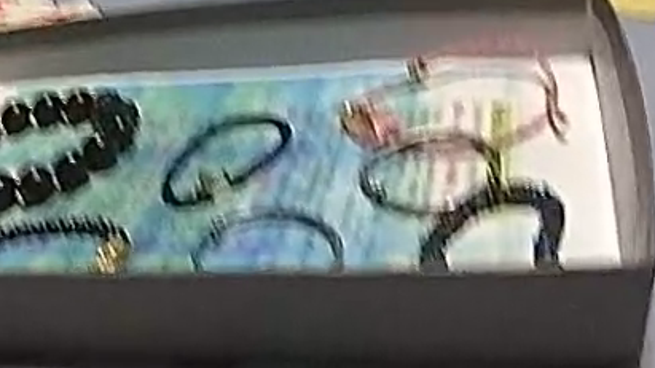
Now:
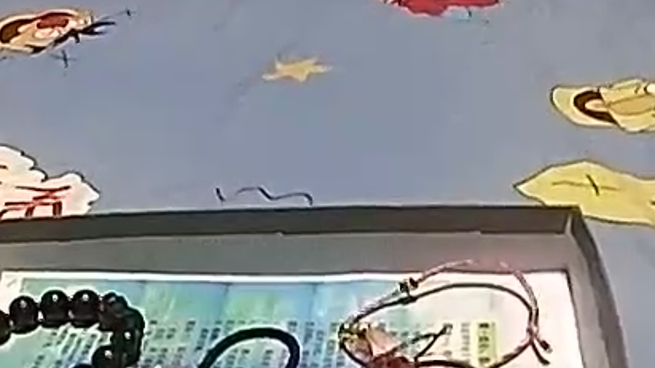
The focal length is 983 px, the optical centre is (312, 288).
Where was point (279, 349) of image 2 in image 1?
[274, 133]
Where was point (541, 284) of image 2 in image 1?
[561, 65]
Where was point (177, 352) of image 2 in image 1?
[169, 142]
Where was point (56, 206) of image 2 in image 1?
[61, 26]
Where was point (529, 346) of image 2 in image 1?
[545, 120]
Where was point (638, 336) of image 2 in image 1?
out of view
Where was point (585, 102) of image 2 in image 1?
out of view
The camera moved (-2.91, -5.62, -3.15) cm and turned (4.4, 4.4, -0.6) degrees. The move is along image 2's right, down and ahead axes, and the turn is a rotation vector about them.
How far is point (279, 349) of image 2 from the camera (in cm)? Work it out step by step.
Same point in image 1: (274, 133)
Lens distortion: small
Corrected for the turn = (274, 133) rotated by (-4.4, -4.4, 0.6) degrees = (200, 208)
Parallax in y = 208 - 349 = -141 px
Pixels from centre = 208 - 288 = -80 px
Depth = (focal length * move down - pixels from centre * move ahead) / parallax = (983 * (-5.62) - (-80) * (-3.15)) / (-141) = (-5524.46 - 252) / (-141) = -5776.46 / (-141) = 41.0 cm
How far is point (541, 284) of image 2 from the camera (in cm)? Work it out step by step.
Same point in image 1: (561, 65)
Lens distortion: too large to triangulate
Depth ~ 42.9 cm
